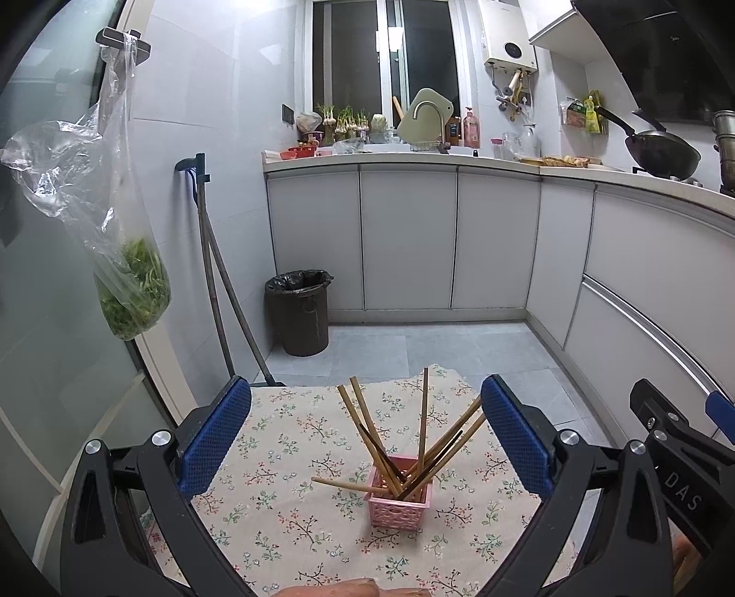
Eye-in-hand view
### Is pixel (263, 371) farther from the camera than pixel (385, 77), or is it the other way around?
Pixel (385, 77).

### I'd like the distance from the camera to pixel (354, 224). Report lengths in cm.
115.7 cm.

### How far is pixel (483, 166) from where the picture was taken (cm)?
101.7 cm.

### Camera distance of pixel (255, 484) (cm)?
36.0 cm.

### please estimate depth for pixel (419, 168)
Report lengths in cm.
104.7 cm.

### How far away does pixel (243, 89) sit from the point where this was shot (cm)?
76.3 cm.

### Find the distance between pixel (483, 166) and pixel (243, 89). Report lengths in cm.
100.7 cm.

